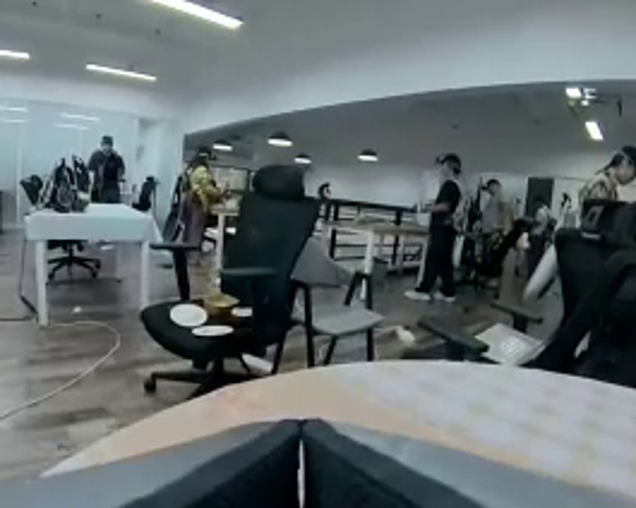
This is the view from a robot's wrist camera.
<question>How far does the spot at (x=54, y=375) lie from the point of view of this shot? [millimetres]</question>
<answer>Its depth is about 1590 mm.</answer>
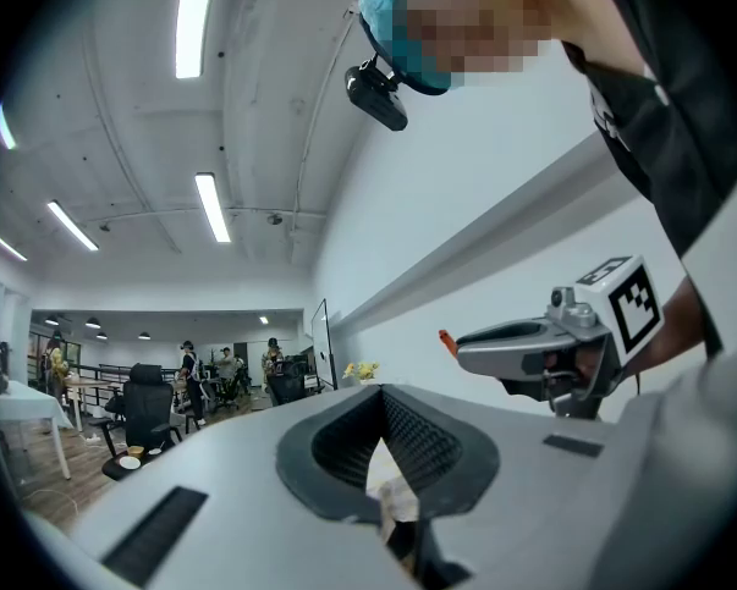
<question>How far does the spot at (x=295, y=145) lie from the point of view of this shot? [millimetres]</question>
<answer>Its depth is about 1645 mm.</answer>
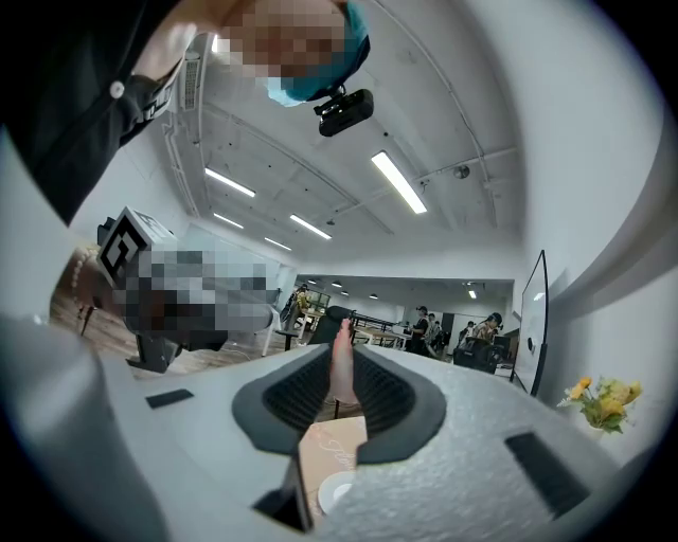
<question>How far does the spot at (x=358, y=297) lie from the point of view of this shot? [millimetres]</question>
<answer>Its depth is about 5565 mm.</answer>
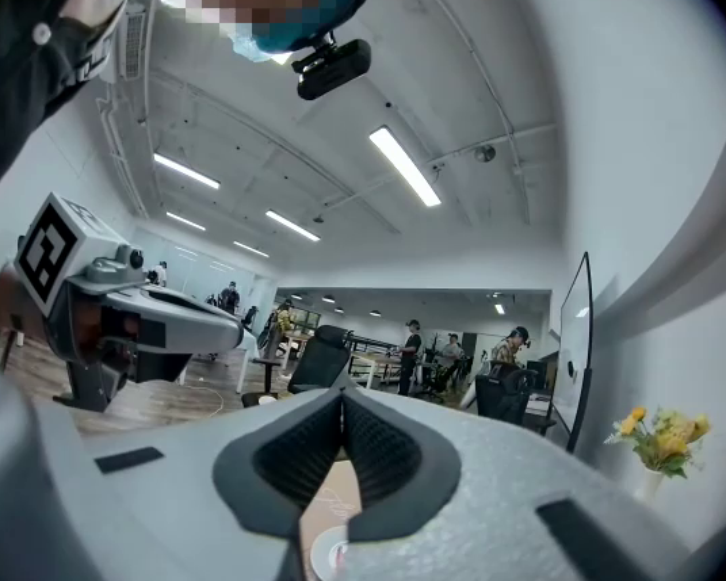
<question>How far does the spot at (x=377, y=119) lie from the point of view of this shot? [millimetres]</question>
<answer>Its depth is about 1927 mm.</answer>
